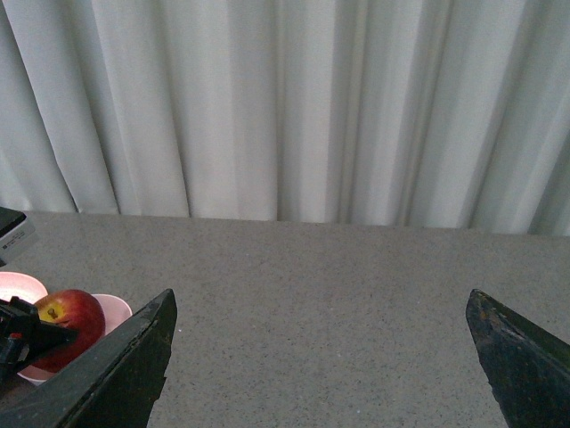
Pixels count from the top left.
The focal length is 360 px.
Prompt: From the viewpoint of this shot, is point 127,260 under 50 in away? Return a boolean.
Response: True

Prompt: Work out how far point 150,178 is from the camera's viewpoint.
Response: Looks like 25.6 in.

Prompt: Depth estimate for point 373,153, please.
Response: 25.4 in, roughly.

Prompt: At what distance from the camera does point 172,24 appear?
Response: 20.9 in or so.

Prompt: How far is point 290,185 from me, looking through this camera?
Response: That's 26.8 in.

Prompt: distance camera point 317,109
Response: About 23.0 in.

